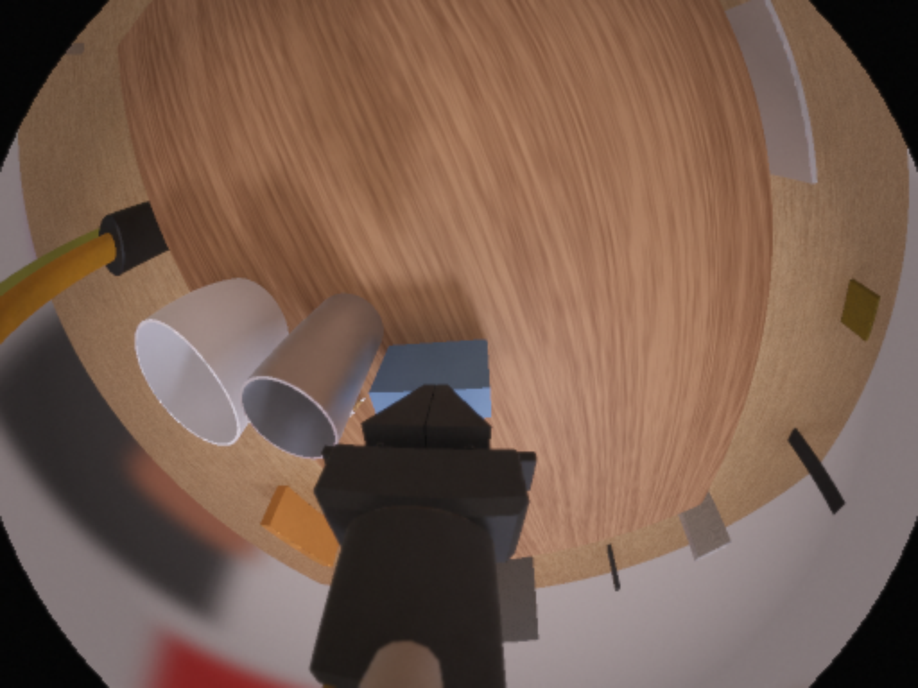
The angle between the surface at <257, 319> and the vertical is 8°.
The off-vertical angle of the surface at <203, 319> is 2°.
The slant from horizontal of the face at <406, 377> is 90°.
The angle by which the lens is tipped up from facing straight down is 31°.
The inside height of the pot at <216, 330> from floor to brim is 106 mm.
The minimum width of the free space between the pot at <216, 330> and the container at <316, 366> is 22 mm.
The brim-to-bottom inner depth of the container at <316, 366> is 121 mm.
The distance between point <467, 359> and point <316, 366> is 120 mm.
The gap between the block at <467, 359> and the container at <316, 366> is 6 mm.
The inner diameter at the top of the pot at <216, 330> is 126 mm.
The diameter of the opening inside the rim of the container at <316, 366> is 68 mm.
